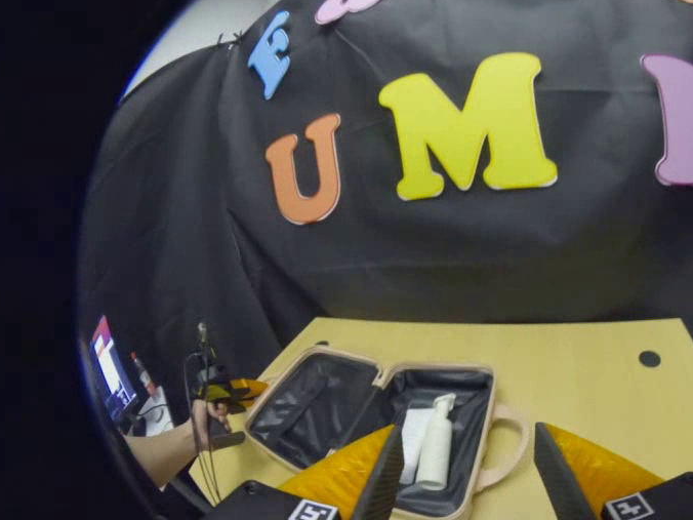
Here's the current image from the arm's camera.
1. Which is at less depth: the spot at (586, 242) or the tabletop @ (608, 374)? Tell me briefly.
The tabletop @ (608, 374) is in front.
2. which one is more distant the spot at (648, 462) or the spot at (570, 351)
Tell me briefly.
The spot at (570, 351).
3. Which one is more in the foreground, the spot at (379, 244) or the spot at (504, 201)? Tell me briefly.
The spot at (504, 201), by the look of it.
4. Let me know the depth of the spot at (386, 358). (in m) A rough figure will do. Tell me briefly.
Roughly 0.80 metres.
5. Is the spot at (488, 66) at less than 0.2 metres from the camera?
No
